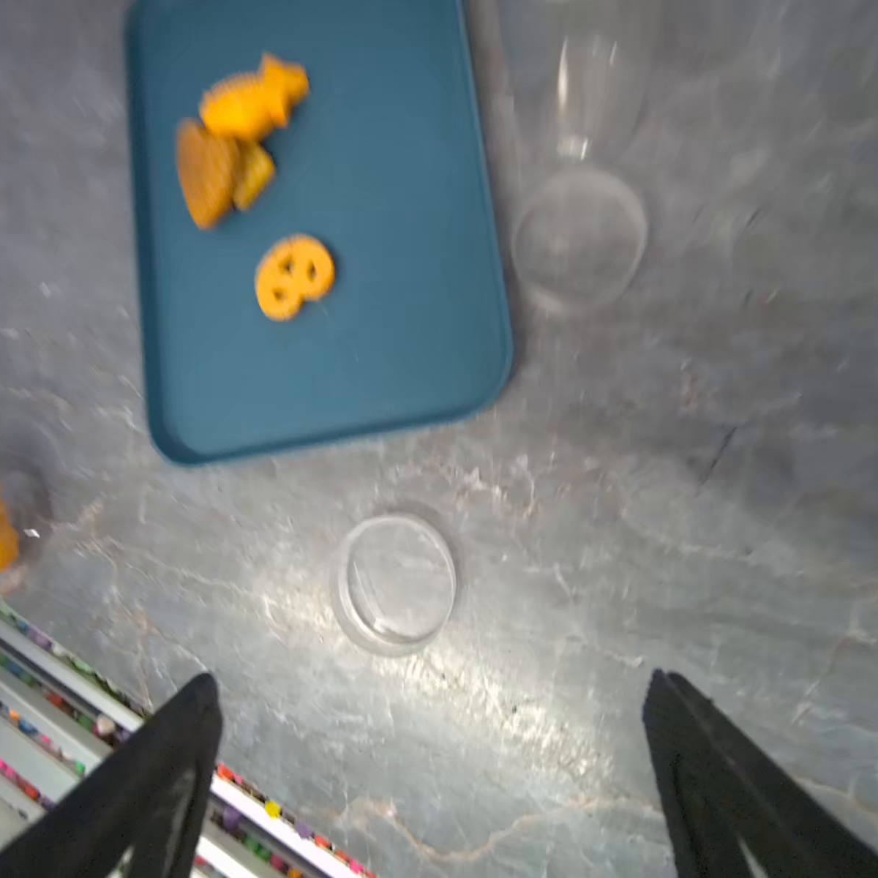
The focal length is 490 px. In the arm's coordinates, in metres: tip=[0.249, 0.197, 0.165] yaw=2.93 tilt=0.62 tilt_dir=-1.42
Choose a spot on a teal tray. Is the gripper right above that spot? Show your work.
Teal tray: at (392, 355)
Going straight down, the gripper lands at: (512, 572)
Offset right in the picture ~ -0.064 m
Offset up in the picture ~ 0.107 m
Picture right, in the arm's axes = (cos(yaw), sin(yaw)) = (cos(2.93), sin(2.93)) = (-0.978, 0.210)
Picture up, in the arm's axes = (-sin(yaw), cos(yaw)) = (-0.210, -0.978)
Move = offset right * picture right + offset up * picture up = -0.064 * (-0.978, 0.210) + 0.107 * (-0.210, -0.978) = (0.040, -0.118) m
Target = tip + move = (0.249, 0.197) + (0.040, -0.118) = (0.289, 0.079) m
Length of the move = sqrt(0.040**2 + (-0.118)**2) = 0.125 m
Lined up (within 0.02 m)? 0.125 >= 0.02, so no
